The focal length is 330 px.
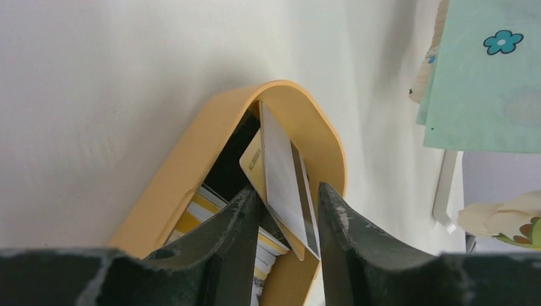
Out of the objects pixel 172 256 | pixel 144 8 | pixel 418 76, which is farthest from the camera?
pixel 418 76

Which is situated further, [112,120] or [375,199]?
[375,199]

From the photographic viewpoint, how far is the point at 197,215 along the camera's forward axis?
16.0 centimetres

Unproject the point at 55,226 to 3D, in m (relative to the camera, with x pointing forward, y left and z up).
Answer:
(0.133, 0.085, -0.029)

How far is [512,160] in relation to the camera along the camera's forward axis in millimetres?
600

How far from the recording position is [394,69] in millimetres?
360

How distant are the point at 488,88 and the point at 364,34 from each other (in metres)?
0.122

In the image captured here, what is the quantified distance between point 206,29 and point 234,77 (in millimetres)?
31

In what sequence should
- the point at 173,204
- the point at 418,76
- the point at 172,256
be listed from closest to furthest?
the point at 172,256 → the point at 173,204 → the point at 418,76

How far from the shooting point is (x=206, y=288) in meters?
0.057

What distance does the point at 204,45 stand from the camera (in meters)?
0.179

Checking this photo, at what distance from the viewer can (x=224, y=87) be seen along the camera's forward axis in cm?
19.1

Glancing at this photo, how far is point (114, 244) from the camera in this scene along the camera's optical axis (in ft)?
0.467

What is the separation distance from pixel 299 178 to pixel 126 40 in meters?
0.112

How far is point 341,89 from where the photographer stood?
0.280 meters

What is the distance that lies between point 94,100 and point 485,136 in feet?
0.803

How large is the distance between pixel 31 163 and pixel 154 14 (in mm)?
84

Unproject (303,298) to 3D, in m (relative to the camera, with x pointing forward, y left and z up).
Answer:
(0.183, -0.019, -0.082)

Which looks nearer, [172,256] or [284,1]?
[172,256]

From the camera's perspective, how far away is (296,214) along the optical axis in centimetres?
16.4

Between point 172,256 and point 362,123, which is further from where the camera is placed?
point 362,123

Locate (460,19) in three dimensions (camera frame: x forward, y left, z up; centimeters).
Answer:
(27.9, -17.2, 12.1)

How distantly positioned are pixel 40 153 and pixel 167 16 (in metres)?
0.085
